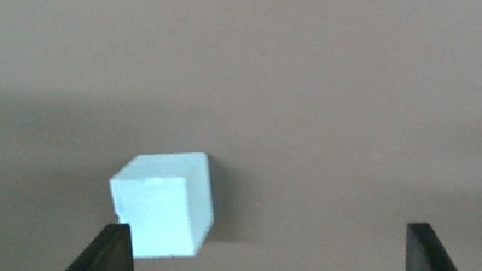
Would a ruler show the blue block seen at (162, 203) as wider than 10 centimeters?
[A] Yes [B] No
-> B
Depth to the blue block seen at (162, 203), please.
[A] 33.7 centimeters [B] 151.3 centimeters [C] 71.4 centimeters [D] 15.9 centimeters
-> A
